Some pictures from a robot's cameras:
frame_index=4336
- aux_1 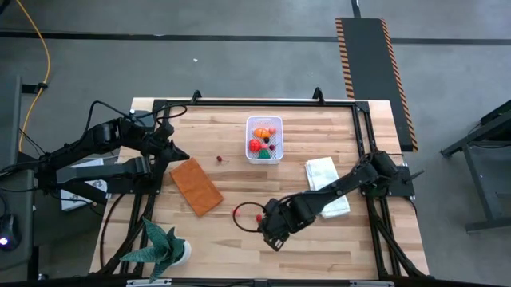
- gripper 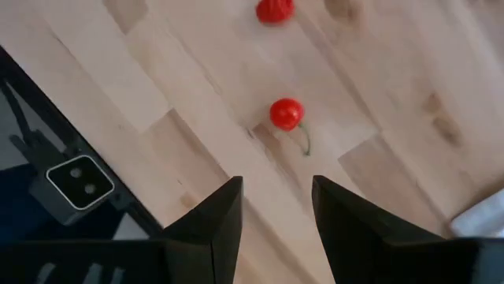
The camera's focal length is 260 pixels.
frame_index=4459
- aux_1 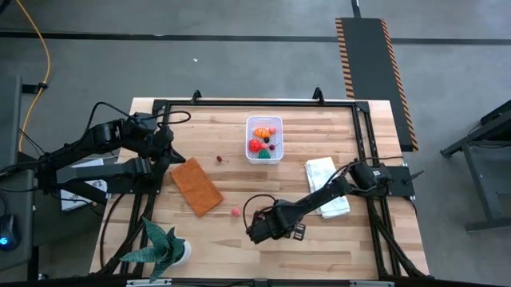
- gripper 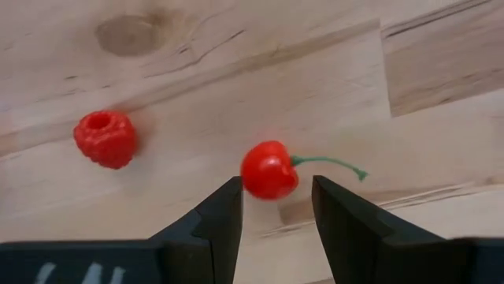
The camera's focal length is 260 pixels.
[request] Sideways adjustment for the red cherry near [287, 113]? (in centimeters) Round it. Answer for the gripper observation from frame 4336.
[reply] right by 1 centimeter
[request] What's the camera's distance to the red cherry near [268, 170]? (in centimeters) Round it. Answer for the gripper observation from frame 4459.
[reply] 11 centimeters
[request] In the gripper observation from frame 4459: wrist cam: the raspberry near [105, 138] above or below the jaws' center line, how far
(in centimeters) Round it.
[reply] up by 2 centimeters
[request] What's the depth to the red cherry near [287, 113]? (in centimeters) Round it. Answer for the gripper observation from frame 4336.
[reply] 19 centimeters
